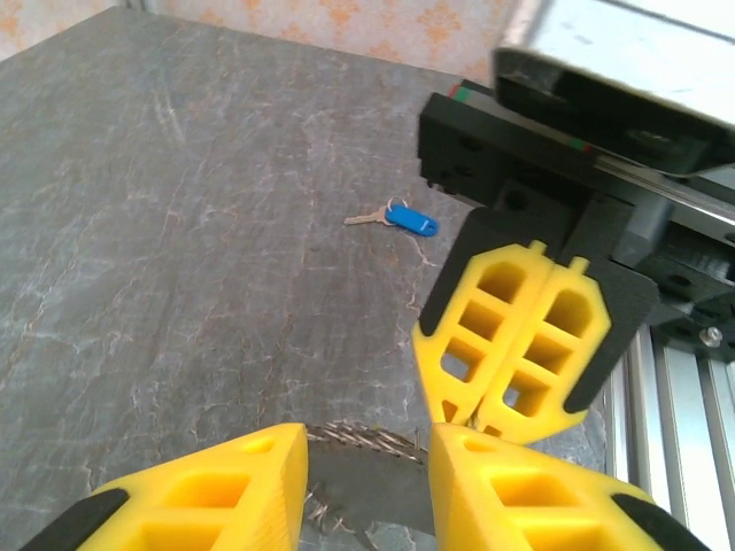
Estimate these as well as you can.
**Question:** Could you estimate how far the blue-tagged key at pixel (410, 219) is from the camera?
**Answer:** 392 mm

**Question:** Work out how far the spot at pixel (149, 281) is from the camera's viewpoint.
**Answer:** 339 mm

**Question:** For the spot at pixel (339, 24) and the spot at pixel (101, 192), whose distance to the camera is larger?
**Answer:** the spot at pixel (339, 24)

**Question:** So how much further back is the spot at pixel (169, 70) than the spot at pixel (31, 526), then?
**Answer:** 319 mm

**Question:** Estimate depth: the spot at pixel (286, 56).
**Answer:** 591 mm

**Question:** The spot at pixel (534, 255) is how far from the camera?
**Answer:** 118 mm

